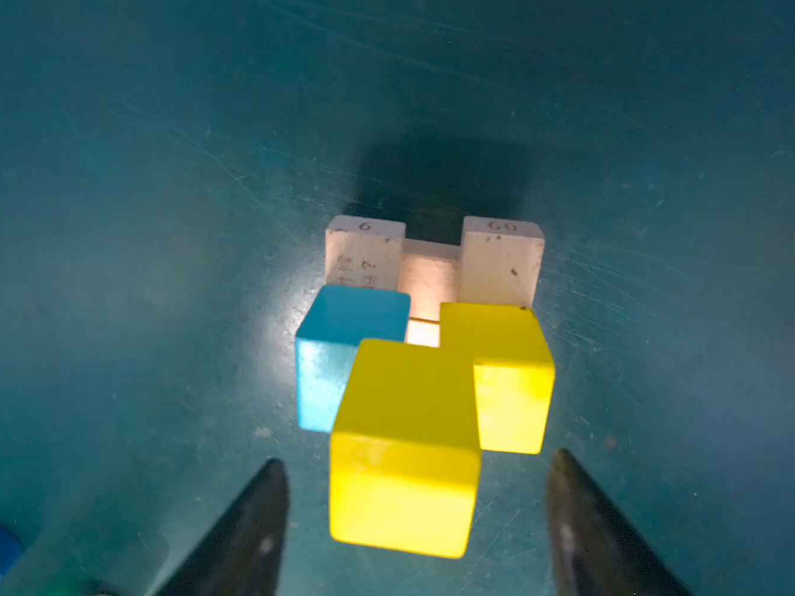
Compared with the yellow cube at <405, 432>, the teal cube at <349, 316> is, in distance from the camera, farther.
In this shot, the vertical image direction of the teal cube at <349, 316> with respect to the yellow cube at <405, 432> is up.
